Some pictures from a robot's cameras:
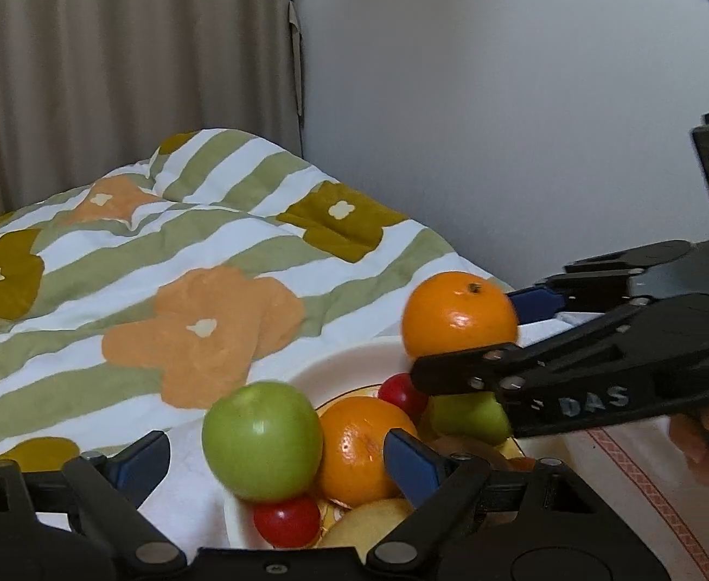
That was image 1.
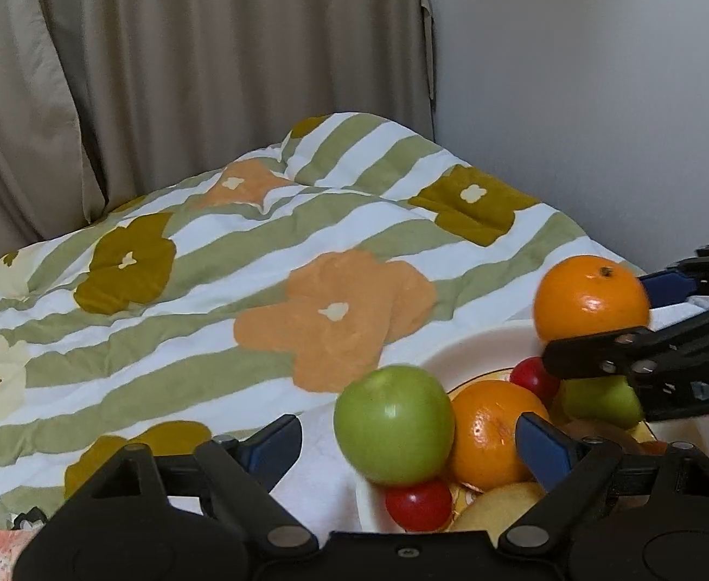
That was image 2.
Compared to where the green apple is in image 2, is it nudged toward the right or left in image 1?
Left

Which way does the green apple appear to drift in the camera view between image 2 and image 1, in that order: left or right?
Left

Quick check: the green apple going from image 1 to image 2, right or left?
Right

